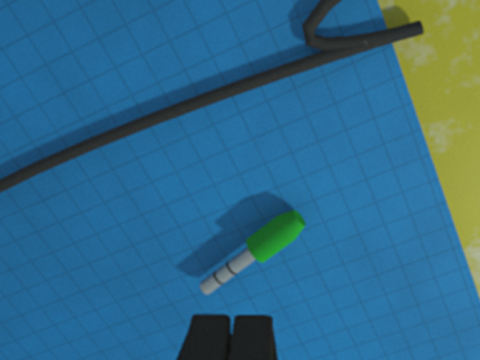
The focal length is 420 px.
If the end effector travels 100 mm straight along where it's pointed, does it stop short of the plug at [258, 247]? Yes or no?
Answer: no
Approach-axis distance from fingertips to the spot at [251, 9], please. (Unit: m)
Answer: approx. 0.072 m
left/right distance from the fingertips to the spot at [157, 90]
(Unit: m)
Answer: left by 0.033 m
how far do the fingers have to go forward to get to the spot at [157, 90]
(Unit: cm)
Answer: approx. 7.1 cm
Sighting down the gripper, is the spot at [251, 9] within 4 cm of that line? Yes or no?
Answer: no
